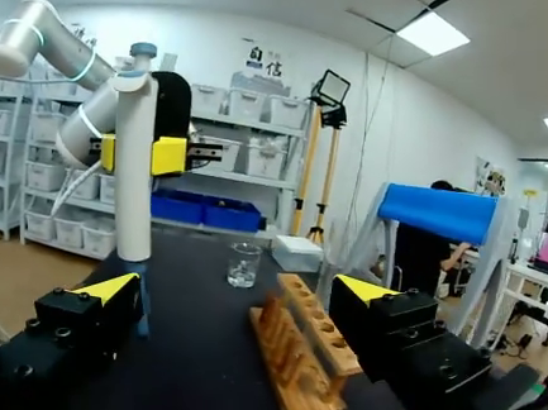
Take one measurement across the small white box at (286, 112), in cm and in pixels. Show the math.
Real size ≈ 27.4 cm
Endpoints: (271, 110), (305, 115)
Size in pixels = √((305 − 271)² + (115 − 110)²) = 34 px
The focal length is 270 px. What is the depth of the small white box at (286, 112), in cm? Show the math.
Depth = focal length × real size / size in pixels = 270 × 27.4 / 34 = 217.6 cm
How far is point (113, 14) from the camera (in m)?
2.262
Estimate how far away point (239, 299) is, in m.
0.476
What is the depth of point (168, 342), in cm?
30.6
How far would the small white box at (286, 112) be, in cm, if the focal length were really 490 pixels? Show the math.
Depth = focal length × real size / size in pixels = 490 × 27.4 / 34 = 394.9 cm
